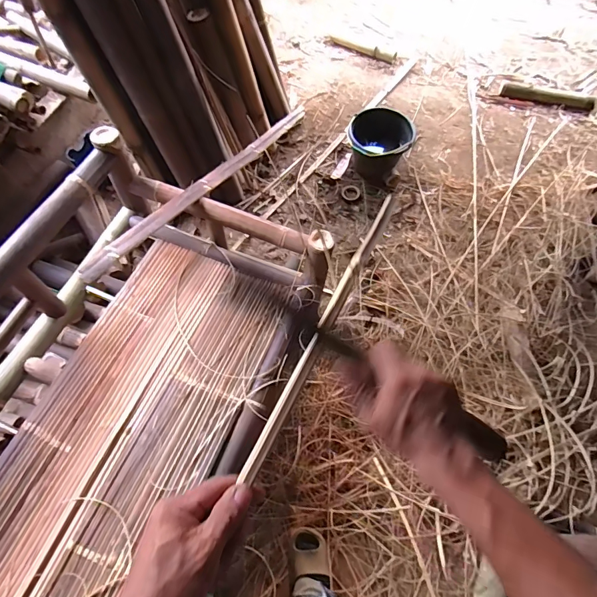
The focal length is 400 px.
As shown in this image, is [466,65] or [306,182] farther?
[466,65]

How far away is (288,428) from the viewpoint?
129.4 centimetres

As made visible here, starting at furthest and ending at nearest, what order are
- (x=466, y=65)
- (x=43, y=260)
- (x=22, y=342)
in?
(x=466, y=65) > (x=43, y=260) > (x=22, y=342)

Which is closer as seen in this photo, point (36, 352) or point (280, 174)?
point (36, 352)

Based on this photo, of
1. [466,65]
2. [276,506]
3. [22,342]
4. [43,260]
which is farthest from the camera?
[466,65]

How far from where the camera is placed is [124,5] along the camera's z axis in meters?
1.125

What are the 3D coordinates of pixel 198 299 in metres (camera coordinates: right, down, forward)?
(-0.290, 0.003, 1.166)

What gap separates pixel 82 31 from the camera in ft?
3.693

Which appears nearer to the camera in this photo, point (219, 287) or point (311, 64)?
point (219, 287)

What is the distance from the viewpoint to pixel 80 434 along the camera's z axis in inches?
38.83

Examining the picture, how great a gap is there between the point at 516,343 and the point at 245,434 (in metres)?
0.967

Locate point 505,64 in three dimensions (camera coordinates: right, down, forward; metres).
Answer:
(1.083, -1.226, 2.109)

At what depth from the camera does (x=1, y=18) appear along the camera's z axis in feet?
5.916

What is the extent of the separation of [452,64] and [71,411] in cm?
234.1

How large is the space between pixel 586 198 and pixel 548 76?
85.0 cm

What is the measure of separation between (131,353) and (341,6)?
7.661ft

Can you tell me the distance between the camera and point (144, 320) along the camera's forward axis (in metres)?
1.129

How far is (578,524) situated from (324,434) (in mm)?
779

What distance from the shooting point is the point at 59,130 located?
5.547ft

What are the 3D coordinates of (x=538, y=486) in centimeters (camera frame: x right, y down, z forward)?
(71.4, 56.0, 119.8)

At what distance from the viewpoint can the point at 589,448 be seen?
1281 mm

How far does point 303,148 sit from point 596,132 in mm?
1350

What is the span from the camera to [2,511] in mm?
898
